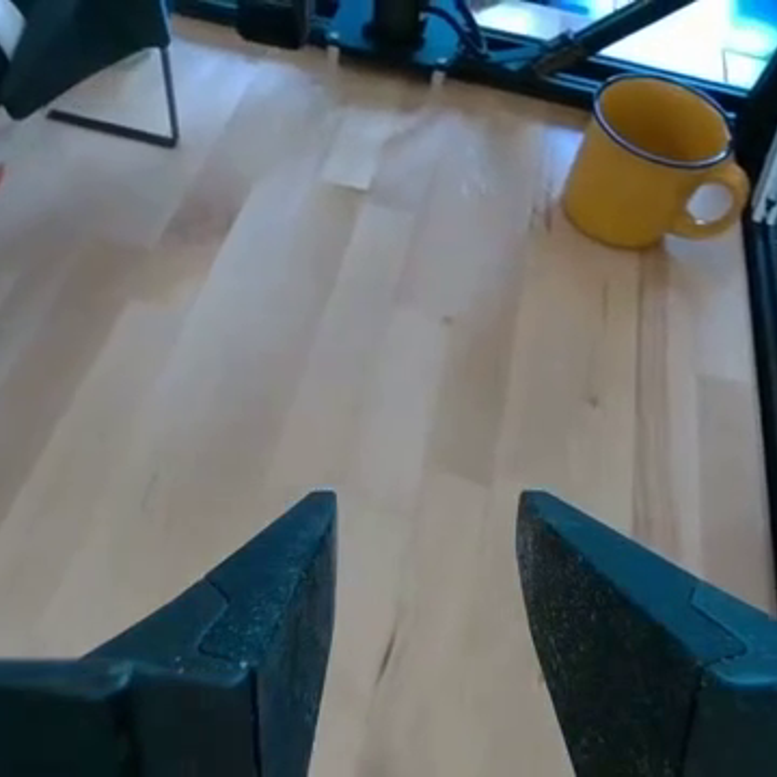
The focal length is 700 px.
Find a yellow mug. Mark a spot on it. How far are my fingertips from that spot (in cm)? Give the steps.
Where the fingertips would meet: at (424, 517), depth ≈ 11.0 cm
Yellow mug: at (616, 214), depth ≈ 57.2 cm
Forward = object depth - fingertip depth = 57.2 - 11.0 = 46.2 cm
Right of the fingertips ≈ 20.0 cm
Down from the fingertips ≈ -16.8 cm
Total distance = √(forward² + right² + down²) = √(46.2² + 20.0² + (-16.8)²) = 53.1 cm
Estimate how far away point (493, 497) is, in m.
0.46
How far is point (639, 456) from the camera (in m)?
0.49
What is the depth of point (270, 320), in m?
0.52
